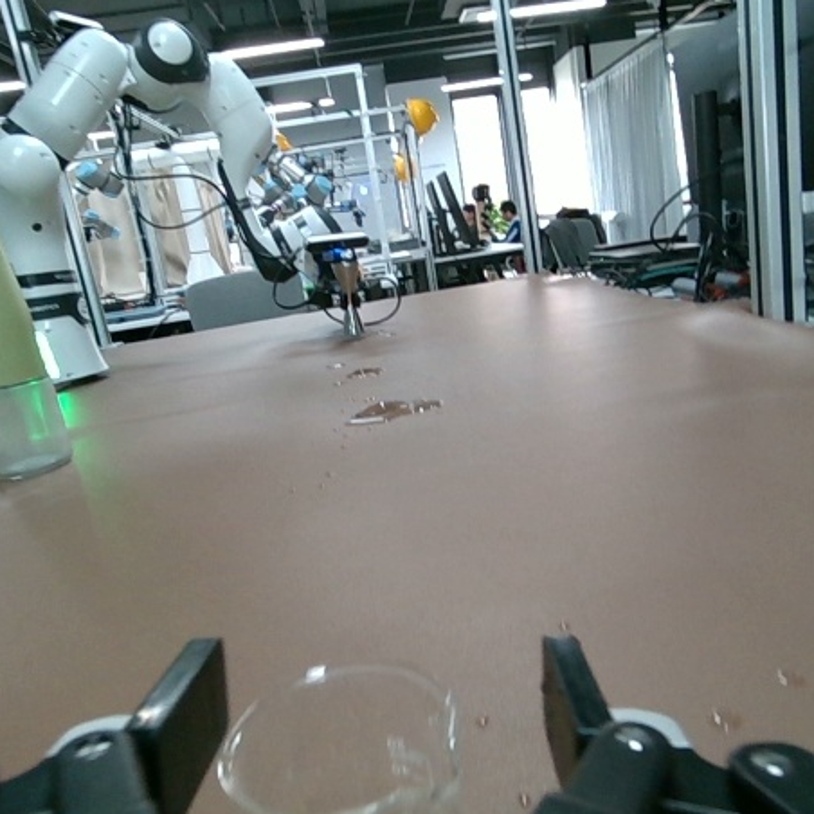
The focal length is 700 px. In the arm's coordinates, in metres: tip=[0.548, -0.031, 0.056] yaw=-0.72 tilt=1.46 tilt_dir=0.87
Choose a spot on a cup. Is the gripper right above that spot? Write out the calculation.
Cup: at (348, 750)
Where the gripper would land: below the picture
Error right in the picture ≈ -0.024 m
Error up in the picture ≈ 0.043 m
Picture right, in the arm's axes = (cos(yaw), sin(yaw)) = (cos(-0.72), sin(-0.72)) = (0.752, -0.659)
Picture up, in the arm's axes = (-sin(yaw), cos(yaw)) = (0.659, 0.752)
Move = error right × picture right + error up × picture up = -0.024 × (0.752, -0.659) + 0.043 × (0.659, 0.752) = (0.010, 0.048) m
Target = tip + move = (0.548, -0.031) + (0.010, 0.048) = (0.558, 0.017) m
Distance to move = √(0.010² + 0.048²) = 0.049 m
Lined up (within 0.02 m)? 0.049 ≥ 0.02, so no
